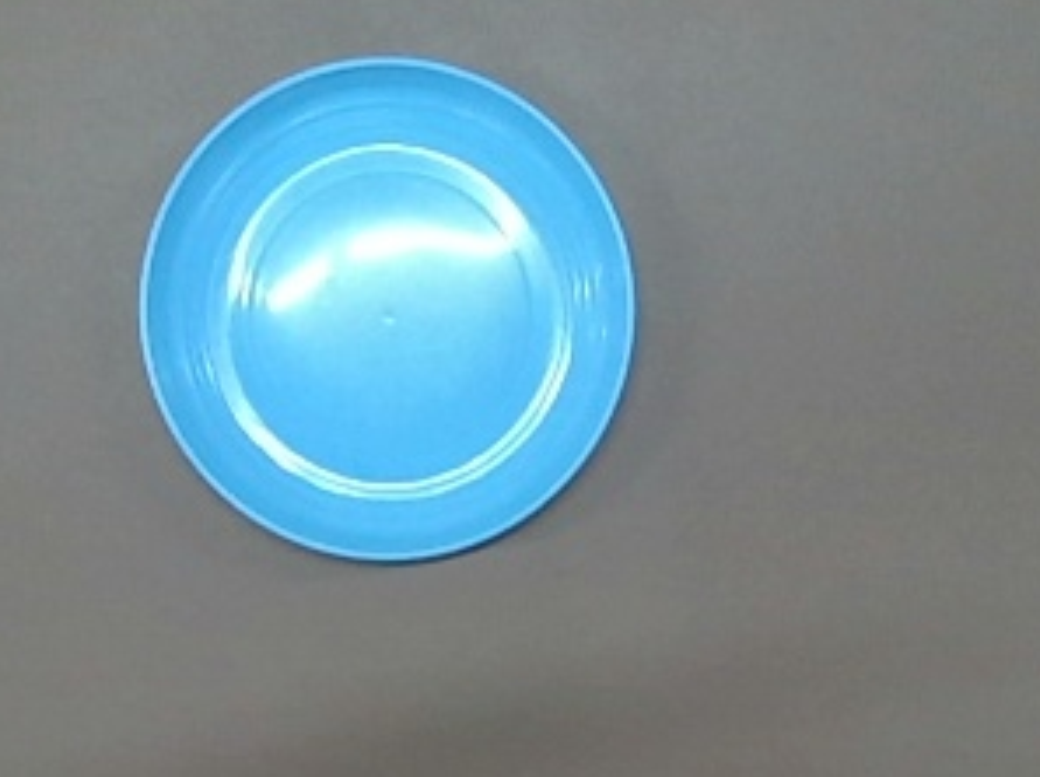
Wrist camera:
How far away does the blue plate at (x=390, y=271) sit from the point where this was shot? I need it in cm. A rough figure will do. Number only.
Answer:
56
Let's figure out how wide the blue plate at (x=390, y=271) is. I need it in cm. A rough figure will do. Number only.
Answer:
20
